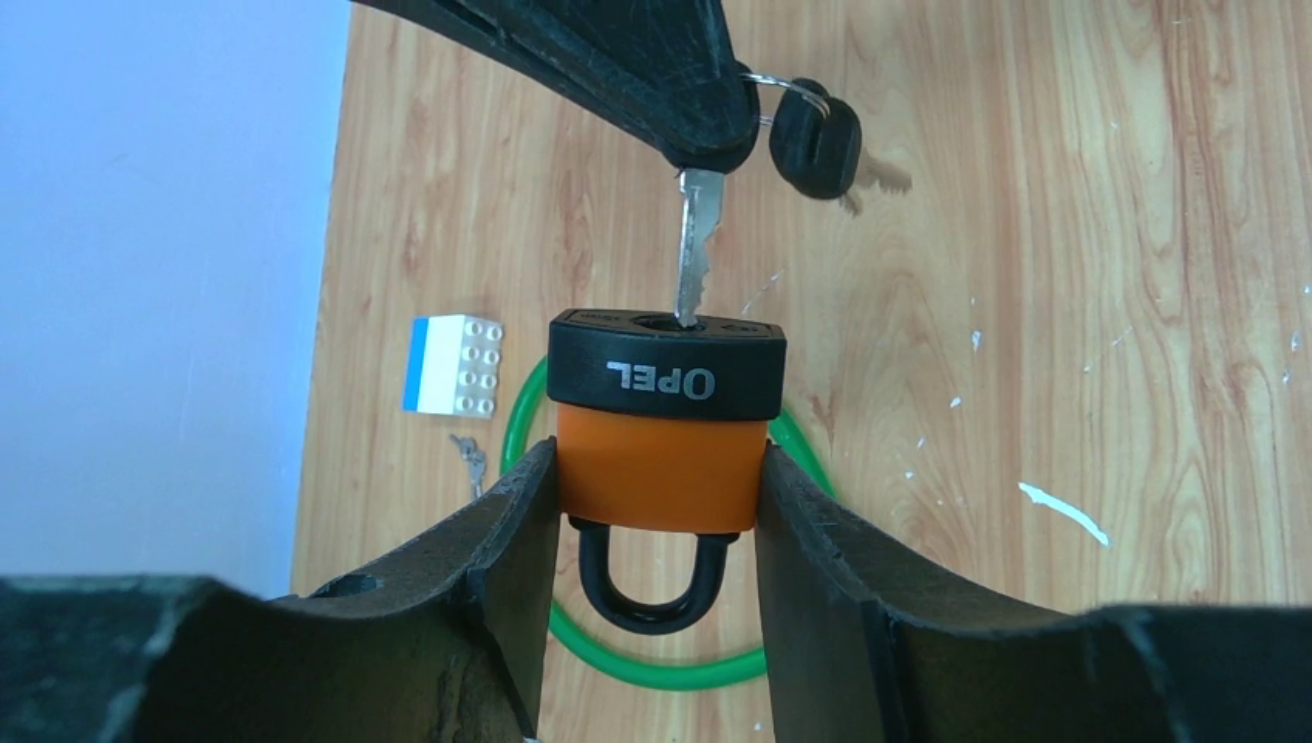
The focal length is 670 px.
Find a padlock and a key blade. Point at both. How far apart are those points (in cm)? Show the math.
Padlock: at (667, 390), depth ≈ 12.4 cm
Key blade: at (698, 181), depth ≈ 13.2 cm
Difference across the image ≈ 4.1 cm
Depth difference = 13.2 - 12.4 = 0.8 cm
Distance = √(difference across the image² + depth difference²) = √(4.1² + 0.8²) = 4.2 cm
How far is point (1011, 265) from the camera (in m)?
0.26
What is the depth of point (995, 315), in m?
0.26
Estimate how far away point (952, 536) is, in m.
0.26
